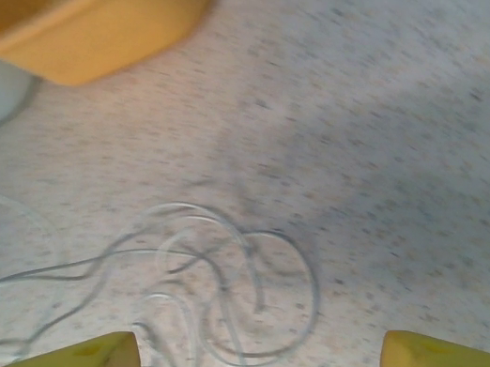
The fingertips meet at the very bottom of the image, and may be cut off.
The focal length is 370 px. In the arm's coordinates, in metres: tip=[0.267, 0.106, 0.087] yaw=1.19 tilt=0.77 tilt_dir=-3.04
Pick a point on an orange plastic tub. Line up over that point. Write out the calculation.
Orange plastic tub: at (69, 34)
Going straight down, the gripper lands at: (331, 325)
Offset right in the picture ≈ -0.114 m
Offset up in the picture ≈ 0.144 m
Picture right, in the arm's axes = (cos(yaw), sin(yaw)) = (cos(1.19), sin(1.19)) = (0.372, 0.928)
Picture up, in the arm's axes = (-sin(yaw), cos(yaw)) = (-0.928, 0.372)
Move = offset right × picture right + offset up × picture up = -0.114 × (0.372, 0.928) + 0.144 × (-0.928, 0.372) = (-0.176, -0.052) m
New position = tip + move = (0.267, 0.106) + (-0.176, -0.052) = (0.091, 0.054) m
Distance to move = √((-0.176)² + (-0.052)²) = 0.184 m
Lined up already (within 0.02 m)? 0.184 ≥ 0.02, so no
